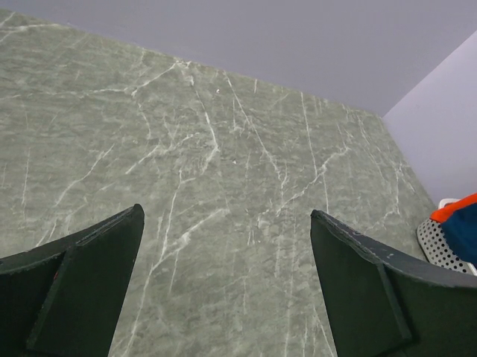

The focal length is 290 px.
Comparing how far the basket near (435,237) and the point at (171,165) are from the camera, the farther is the basket near (435,237).
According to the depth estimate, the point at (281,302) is 422 mm from the camera.
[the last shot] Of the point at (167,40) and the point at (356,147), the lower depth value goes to the point at (167,40).
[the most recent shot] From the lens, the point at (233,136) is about 584 mm away.
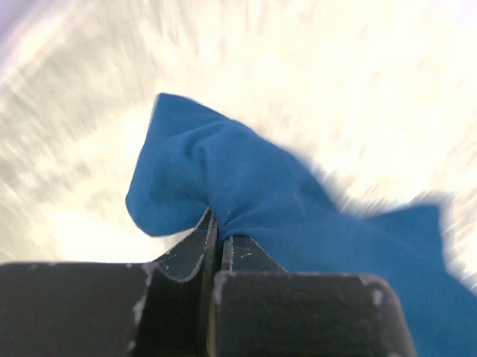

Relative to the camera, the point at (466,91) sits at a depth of 424 mm.
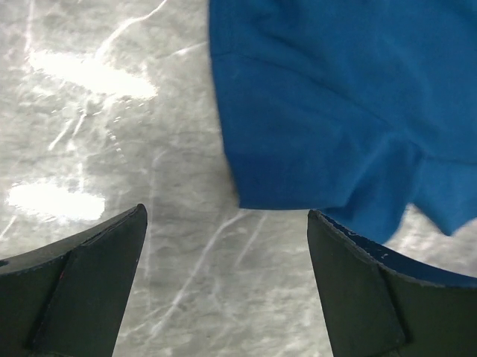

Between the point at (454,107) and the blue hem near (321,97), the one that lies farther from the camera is the point at (454,107).
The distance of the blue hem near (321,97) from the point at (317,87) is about 8 mm.
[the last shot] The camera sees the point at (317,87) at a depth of 234 mm.
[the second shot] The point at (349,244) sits 333 mm from the camera.
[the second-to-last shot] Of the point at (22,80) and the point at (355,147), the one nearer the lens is the point at (22,80).
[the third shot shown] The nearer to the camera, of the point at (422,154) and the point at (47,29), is the point at (47,29).
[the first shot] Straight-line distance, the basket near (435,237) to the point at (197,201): 512 mm.
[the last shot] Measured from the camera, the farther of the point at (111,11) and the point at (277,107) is the point at (277,107).
